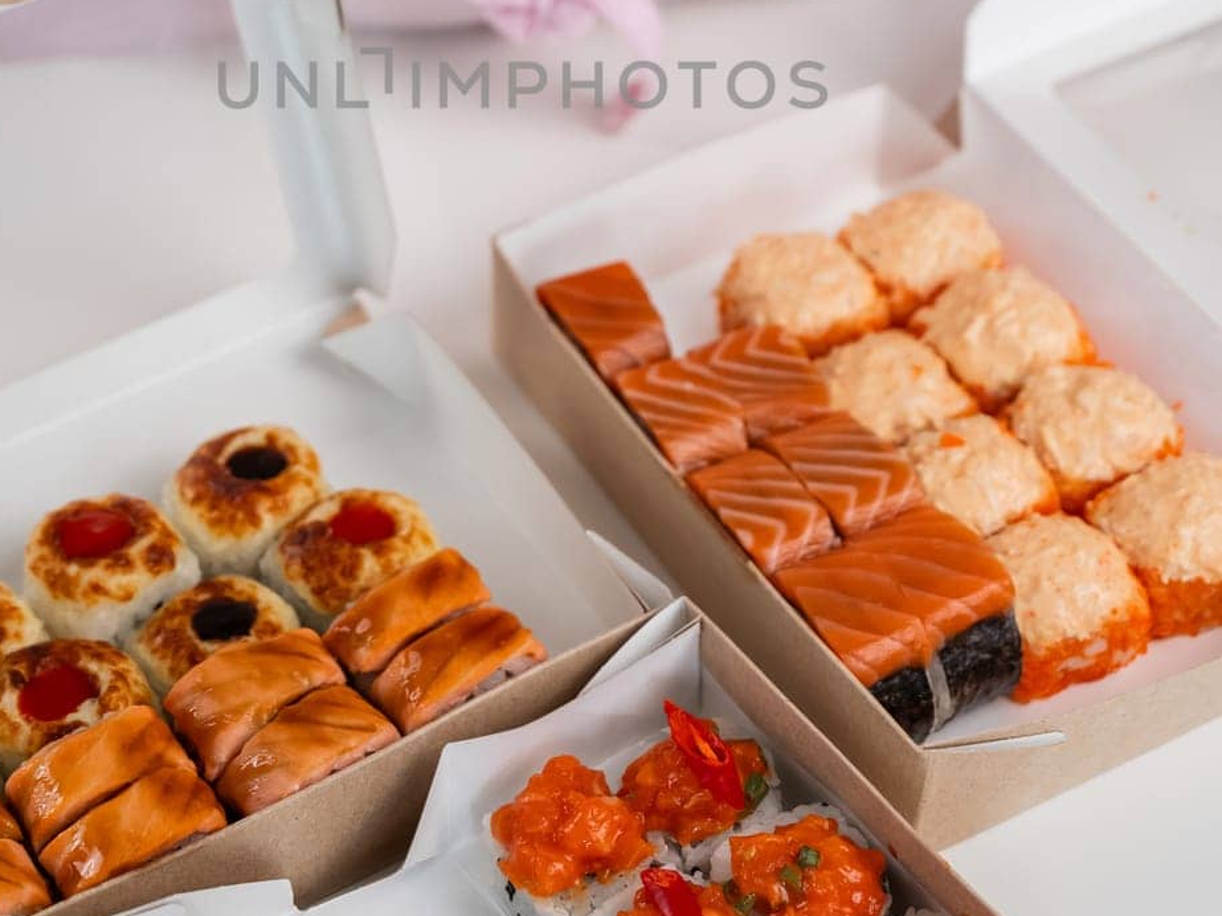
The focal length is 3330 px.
<question>Estimate how far from the lens the cream-colored baked topping seen at (1094, 422) is.</question>
<answer>72.6 cm</answer>
<question>Figure out whether the surface at (1155, 818) or the pink fabric bow seen at (567, 11) is nearer the camera.</question>
<answer>the surface at (1155, 818)</answer>
<question>How much distance separates the camera from the surface at (1127, 743)?</question>
<answer>67.9 cm</answer>
<question>closest to cam between the surface at (80, 438) and the surface at (105, 788)?</question>
<answer>the surface at (105, 788)</answer>
<question>need distance the pink fabric bow seen at (567, 11) to the cream-colored baked topping seen at (1094, 422)</question>
<answer>18.7 cm</answer>
